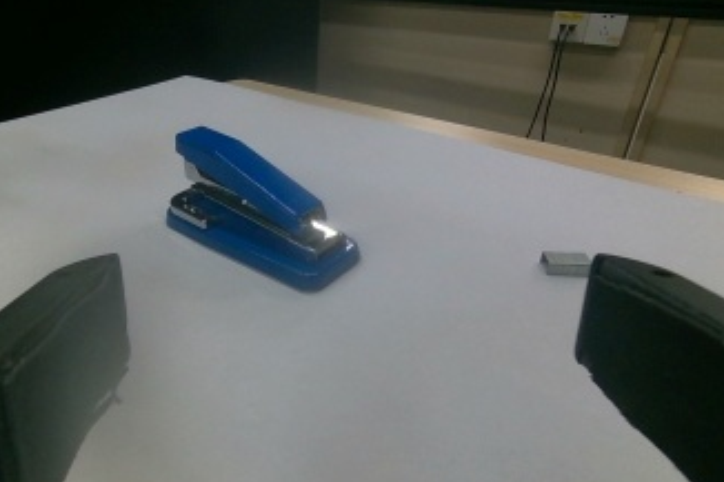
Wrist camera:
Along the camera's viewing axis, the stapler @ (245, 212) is 11.5 in out.
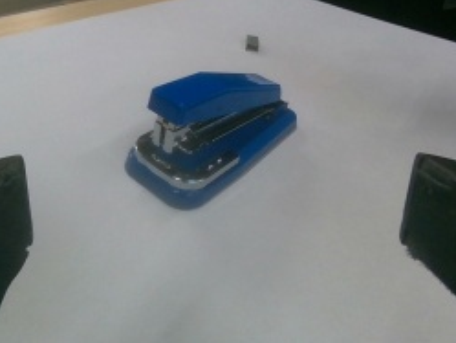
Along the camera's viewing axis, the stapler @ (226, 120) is 9.9 in out.
